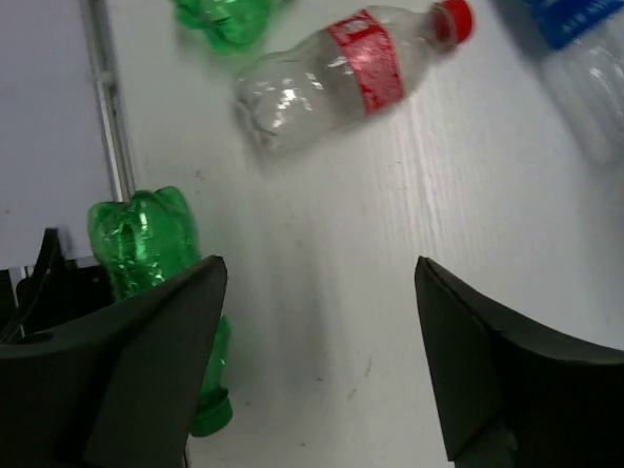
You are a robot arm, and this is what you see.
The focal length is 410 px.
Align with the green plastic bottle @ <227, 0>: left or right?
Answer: left
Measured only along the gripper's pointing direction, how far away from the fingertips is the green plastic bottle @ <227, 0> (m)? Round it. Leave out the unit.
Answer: 0.16
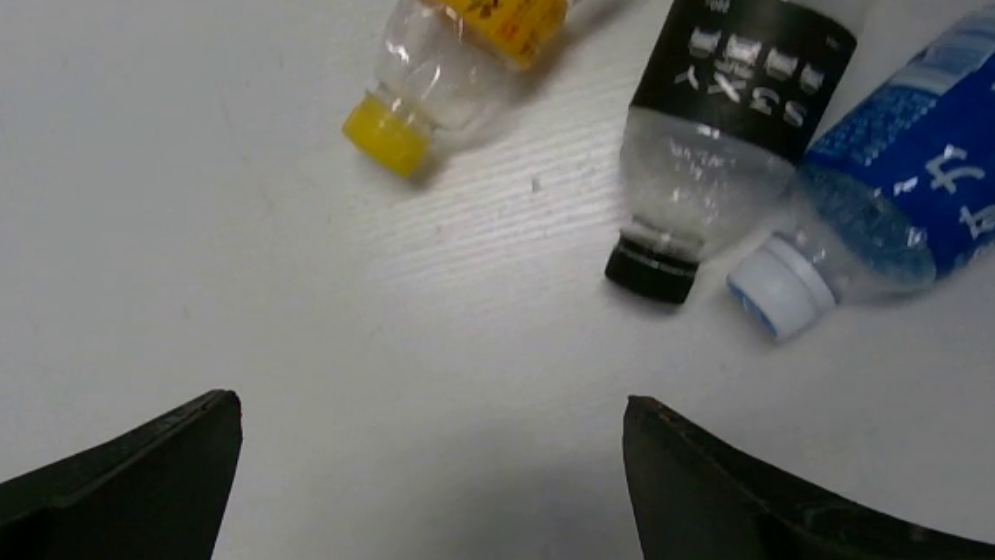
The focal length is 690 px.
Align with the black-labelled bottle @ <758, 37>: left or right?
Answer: right
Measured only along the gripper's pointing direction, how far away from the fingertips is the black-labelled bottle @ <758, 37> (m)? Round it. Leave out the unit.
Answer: 0.12
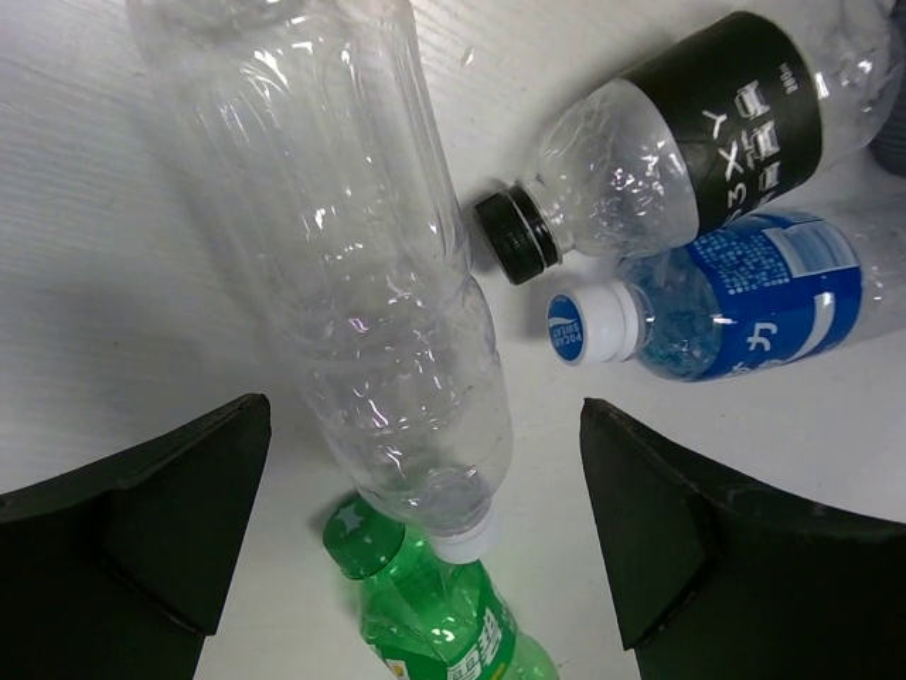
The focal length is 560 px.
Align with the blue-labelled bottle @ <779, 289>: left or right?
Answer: right
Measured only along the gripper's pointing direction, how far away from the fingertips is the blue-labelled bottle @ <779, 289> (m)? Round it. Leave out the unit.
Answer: 0.06
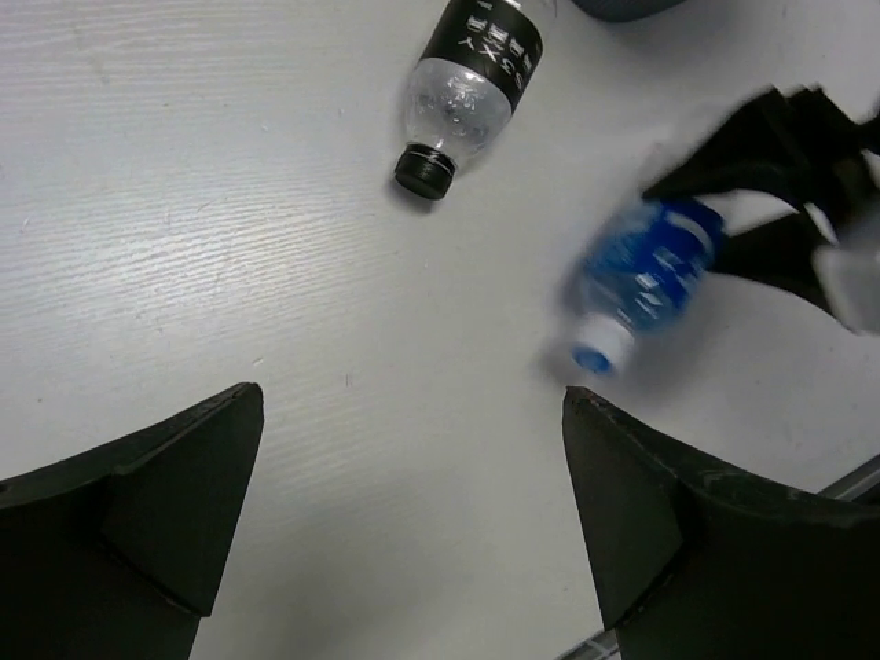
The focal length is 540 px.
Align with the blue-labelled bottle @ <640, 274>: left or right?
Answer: right
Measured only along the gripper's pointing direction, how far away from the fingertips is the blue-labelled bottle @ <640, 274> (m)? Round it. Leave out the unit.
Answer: 0.13
